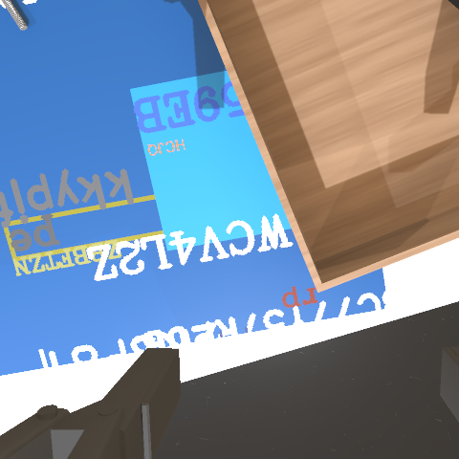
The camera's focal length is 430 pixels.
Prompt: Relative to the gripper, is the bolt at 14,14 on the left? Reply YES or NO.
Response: YES

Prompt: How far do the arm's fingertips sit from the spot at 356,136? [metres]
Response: 0.135 m

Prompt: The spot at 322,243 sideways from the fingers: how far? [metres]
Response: 0.013 m right

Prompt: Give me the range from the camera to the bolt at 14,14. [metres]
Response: 0.225 m

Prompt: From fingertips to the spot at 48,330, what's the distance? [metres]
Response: 0.184 m

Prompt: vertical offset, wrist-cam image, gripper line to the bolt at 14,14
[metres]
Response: 0.150 m up

